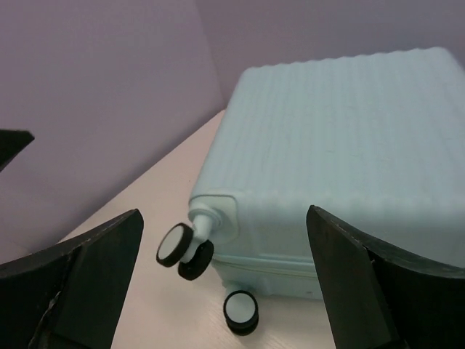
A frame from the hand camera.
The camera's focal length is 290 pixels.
Which way should I jog the tool to line it up with the big white-faced wheel near (241,305), left or right? Tell me briefly.
Right, as far as I can tell.
Which side of the fingers is the luggage near (357,137) on, and how far over? Tell me briefly.
Probably 162 millimeters to the right.
In this picture, how far from the camera is the luggage near (357,137)? Tell me briefly.
Approximately 361 millimeters.
What is the forward (approach-axis) distance from the jaw tips to the big white-faced wheel near (241,305)? Tell me briefly.
Approx. 49 millimeters.
